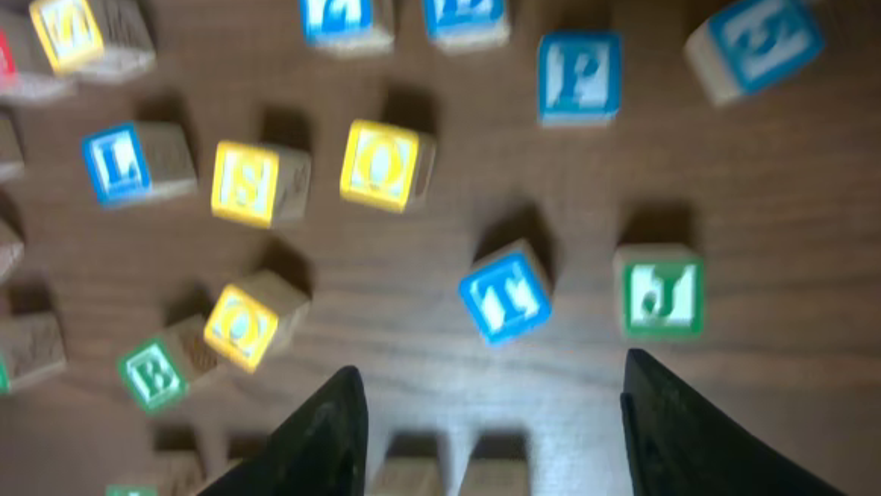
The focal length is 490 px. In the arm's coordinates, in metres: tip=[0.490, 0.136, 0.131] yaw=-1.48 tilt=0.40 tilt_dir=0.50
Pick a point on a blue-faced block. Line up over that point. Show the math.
Blue-faced block: pixel (504, 290)
Where the gripper would land: (524, 290)
Gap right in the image ≈ -0.009 m
Gap up in the image ≈ 0.000 m
Image right, in the arm's axes = (cos(yaw), sin(yaw)) = (cos(-1.48), sin(-1.48)) = (0.091, -0.996)
Image up, in the arm's axes = (-sin(yaw), cos(yaw)) = (0.996, 0.091)
Move = gap right * image right + gap up * image up = -0.009 * (0.091, -0.996) + 0.000 * (0.996, 0.091) = (-0.001, 0.009) m
Target = tip + move = (0.490, 0.136) + (-0.001, 0.009) = (0.489, 0.145) m
Length of the move = sqrt((-0.001)^2 + 0.009^2) = 0.009 m
Already lined up (within 0.02 m)? 0.009 < 0.02, so yes
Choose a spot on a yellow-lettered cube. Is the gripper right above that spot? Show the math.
Yellow-lettered cube: pixel (261, 182)
Where the gripper would land: (524, 290)
Gap right in the image ≈ -0.115 m
Gap up in the image ≈ 0.044 m
Image right, in the arm's axes = (cos(yaw), sin(yaw)) = (cos(-1.48), sin(-1.48)) = (0.091, -0.996)
Image up, in the arm's axes = (-sin(yaw), cos(yaw)) = (0.996, 0.091)
Move = gap right * image right + gap up * image up = -0.115 * (0.091, -0.996) + 0.044 * (0.996, 0.091) = (0.033, 0.119) m
Target = tip + move = (0.490, 0.136) + (0.033, 0.119) = (0.523, 0.255) m
Length of the move = sqrt(0.033^2 + 0.119^2) = 0.123 m
Lined up (within 0.02 m)? 0.123 >= 0.02, so no
